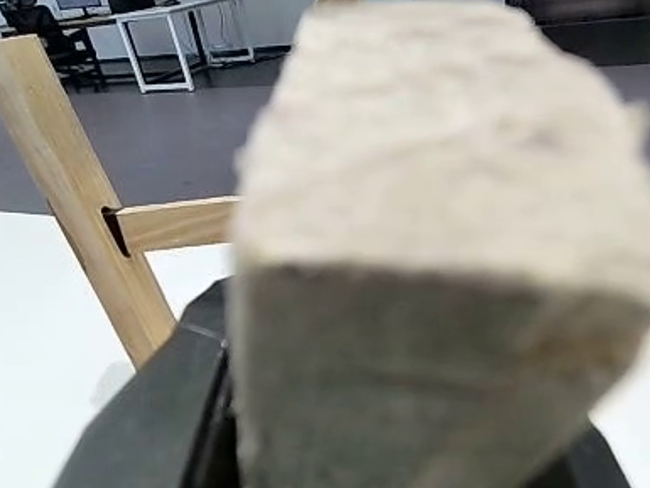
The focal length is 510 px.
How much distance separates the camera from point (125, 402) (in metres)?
0.06

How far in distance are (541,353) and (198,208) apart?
0.653 ft

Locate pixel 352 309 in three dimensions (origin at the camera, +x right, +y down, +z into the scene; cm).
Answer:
(0.2, 0.6, 4.6)

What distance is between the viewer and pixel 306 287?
0.05m

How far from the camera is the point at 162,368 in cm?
6.4

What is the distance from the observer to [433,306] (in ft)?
0.15

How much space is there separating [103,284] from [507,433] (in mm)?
222

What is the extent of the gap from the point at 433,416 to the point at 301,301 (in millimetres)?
19

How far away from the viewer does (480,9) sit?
2.63 inches

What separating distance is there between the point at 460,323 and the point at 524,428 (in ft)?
0.05

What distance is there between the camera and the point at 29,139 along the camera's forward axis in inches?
8.56

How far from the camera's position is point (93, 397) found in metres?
0.31

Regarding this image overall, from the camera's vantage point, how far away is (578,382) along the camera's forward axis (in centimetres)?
4.6

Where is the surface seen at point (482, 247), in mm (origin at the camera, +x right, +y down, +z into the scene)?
(13, 0, 43)

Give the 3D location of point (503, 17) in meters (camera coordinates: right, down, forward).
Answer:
(0.023, -0.029, 0.065)

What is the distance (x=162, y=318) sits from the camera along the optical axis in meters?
0.25
